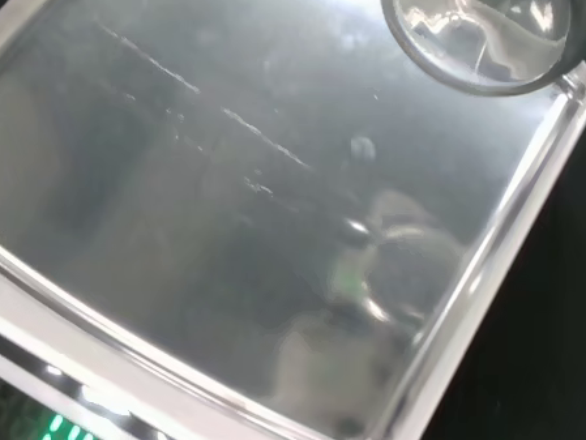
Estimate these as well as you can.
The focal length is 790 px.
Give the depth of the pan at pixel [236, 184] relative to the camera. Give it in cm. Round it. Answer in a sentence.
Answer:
The camera depth at the pan at pixel [236, 184] is 26 centimeters.
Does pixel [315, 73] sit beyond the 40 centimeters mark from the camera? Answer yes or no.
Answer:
No.
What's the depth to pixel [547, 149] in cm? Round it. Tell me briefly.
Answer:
The distance from the camera to pixel [547, 149] is 26 centimeters.
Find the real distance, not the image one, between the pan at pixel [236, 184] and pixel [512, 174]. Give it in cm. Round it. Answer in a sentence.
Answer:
From the pan at pixel [236, 184] to pixel [512, 174] it is 9 centimeters.
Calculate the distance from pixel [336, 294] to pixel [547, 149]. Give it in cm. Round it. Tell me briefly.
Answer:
The Euclidean distance from pixel [336, 294] to pixel [547, 149] measures 9 centimeters.
